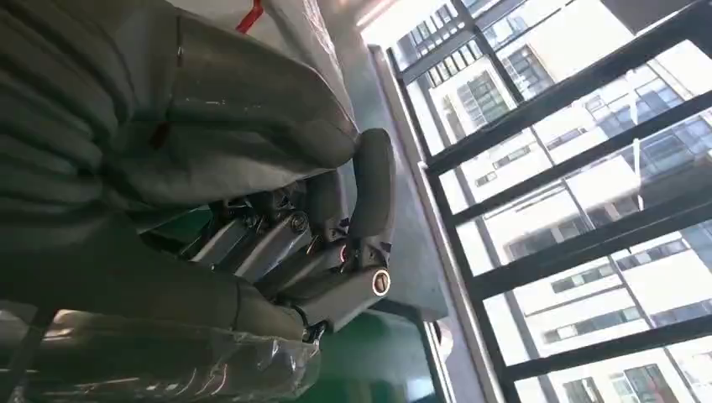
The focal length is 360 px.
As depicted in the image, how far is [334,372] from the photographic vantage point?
372 mm

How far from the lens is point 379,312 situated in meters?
0.477

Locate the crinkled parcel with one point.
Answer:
(290,21)

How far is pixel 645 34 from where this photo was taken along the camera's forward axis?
2143mm
